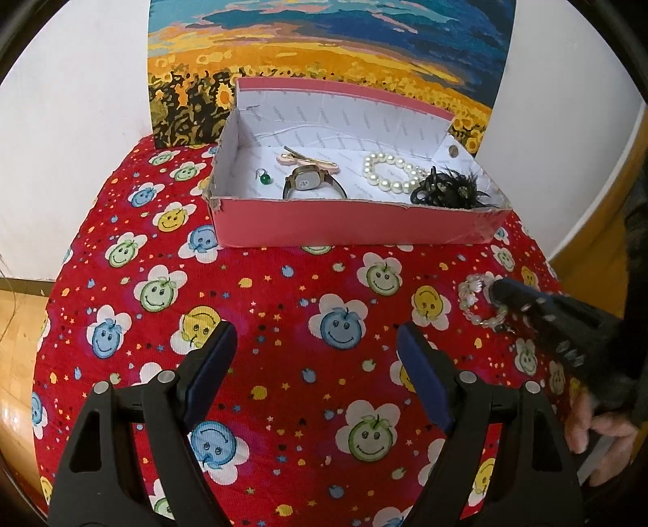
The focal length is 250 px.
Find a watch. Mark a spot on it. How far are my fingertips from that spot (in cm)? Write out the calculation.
Where the fingertips would meet: at (315, 324), depth: about 13.1 cm
Watch: at (309, 176), depth: about 21.5 cm
Ahead = object depth - fingertip depth = 21.5 - 13.1 = 8.4 cm
Right of the fingertips: about -0.6 cm
Down from the fingertips: about -10.9 cm
Distance = sqrt(ahead^2 + right^2 + down^2) = sqrt(8.4^2 + (-0.6)^2 + (-10.9)^2) = 13.8 cm
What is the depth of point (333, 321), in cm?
15.8
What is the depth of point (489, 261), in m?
0.215
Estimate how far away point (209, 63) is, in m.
0.204
